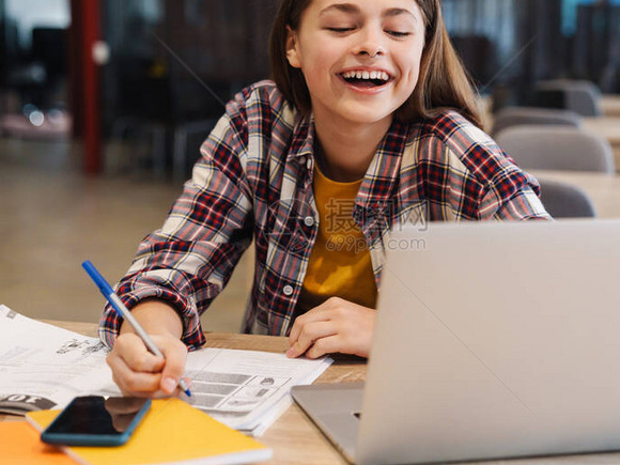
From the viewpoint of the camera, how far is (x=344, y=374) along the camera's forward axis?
45.9 inches

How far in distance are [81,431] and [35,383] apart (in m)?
0.27

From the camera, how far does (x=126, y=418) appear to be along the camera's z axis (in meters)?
0.90

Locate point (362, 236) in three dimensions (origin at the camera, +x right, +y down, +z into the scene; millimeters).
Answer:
(89, 7, 1540)

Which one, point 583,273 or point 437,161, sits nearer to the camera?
point 583,273

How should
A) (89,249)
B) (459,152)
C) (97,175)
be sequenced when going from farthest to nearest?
(97,175), (89,249), (459,152)

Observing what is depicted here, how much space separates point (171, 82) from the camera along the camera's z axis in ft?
24.9

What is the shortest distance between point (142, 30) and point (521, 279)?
8.45 m

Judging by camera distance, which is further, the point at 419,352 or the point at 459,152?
the point at 459,152

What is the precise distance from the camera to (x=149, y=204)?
6573 millimetres

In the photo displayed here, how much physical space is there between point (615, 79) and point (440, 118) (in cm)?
770

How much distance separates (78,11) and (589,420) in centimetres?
957

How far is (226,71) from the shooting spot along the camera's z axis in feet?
27.0

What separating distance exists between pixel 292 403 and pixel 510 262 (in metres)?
0.37

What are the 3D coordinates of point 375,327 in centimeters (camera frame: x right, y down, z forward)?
(6, 8, 79)

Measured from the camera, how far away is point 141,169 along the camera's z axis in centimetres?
828

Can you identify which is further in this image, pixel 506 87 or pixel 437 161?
pixel 506 87

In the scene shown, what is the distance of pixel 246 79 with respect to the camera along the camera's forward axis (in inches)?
320

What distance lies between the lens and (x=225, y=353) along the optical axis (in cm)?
124

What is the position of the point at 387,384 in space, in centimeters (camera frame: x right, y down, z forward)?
(7, 13, 81)

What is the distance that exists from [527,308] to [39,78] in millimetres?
10996

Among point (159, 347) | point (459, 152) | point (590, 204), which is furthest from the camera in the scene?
point (590, 204)

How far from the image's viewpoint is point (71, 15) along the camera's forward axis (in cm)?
980
